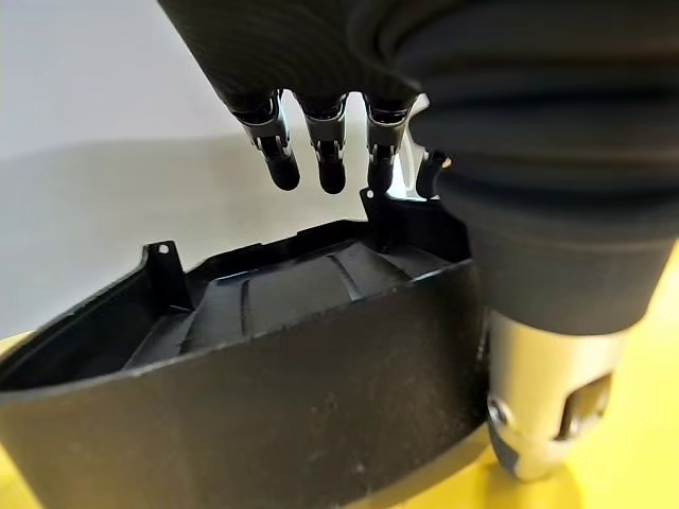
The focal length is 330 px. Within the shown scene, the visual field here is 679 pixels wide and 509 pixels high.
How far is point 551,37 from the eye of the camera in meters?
0.04

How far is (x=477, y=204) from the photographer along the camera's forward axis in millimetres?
60

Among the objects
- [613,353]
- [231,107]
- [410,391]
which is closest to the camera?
[613,353]

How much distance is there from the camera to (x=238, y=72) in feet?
0.28

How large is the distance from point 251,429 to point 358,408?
1.10 inches

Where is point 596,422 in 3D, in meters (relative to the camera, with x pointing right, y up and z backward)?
(0.058, -0.035, -0.077)

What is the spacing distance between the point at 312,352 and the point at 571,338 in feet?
0.18

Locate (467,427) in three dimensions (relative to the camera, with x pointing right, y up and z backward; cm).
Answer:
(3.8, -4.9, -10.7)

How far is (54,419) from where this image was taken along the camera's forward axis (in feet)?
0.24

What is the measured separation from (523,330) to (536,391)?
16 millimetres

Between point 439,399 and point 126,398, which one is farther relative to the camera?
point 439,399

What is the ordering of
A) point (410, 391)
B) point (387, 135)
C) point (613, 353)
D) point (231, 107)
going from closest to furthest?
point (613, 353)
point (410, 391)
point (231, 107)
point (387, 135)

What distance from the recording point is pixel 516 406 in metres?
0.08

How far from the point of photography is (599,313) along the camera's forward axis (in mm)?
61

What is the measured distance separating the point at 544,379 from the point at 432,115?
2.33 inches

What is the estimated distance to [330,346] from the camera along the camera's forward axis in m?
0.09

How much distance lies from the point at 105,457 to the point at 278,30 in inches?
3.99

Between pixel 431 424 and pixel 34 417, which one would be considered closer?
pixel 34 417

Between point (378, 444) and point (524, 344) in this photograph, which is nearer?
point (524, 344)

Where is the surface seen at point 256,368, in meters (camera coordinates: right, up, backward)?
(-0.022, -0.023, -0.081)

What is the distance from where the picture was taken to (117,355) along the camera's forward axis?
0.15 meters

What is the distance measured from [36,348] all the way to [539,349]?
15.5 centimetres

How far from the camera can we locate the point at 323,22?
64 millimetres
